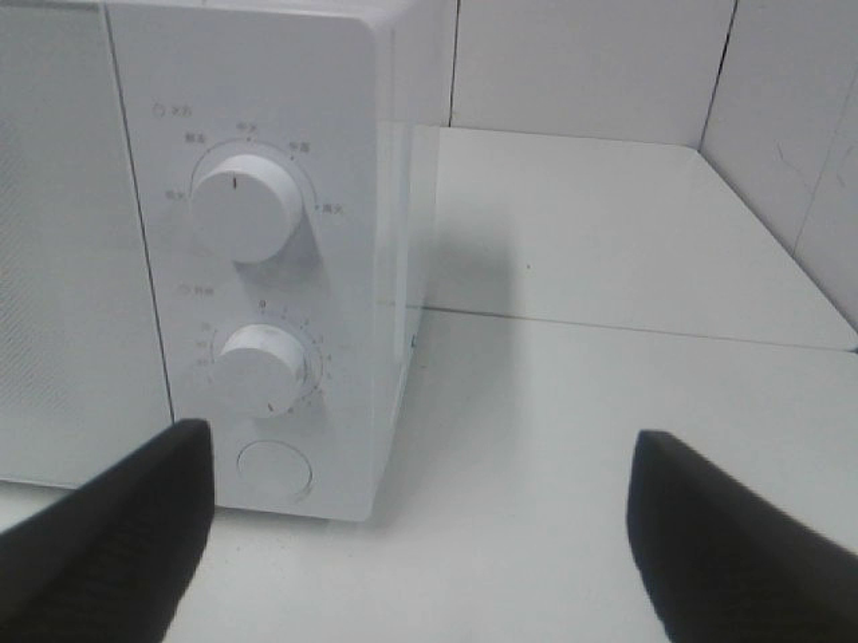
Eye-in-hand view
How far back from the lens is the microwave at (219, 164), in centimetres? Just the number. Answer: 24.8
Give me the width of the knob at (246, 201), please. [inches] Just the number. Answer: 1.6
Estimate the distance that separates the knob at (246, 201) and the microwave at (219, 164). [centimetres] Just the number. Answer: 2.2
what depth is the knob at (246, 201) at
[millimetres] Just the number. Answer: 238
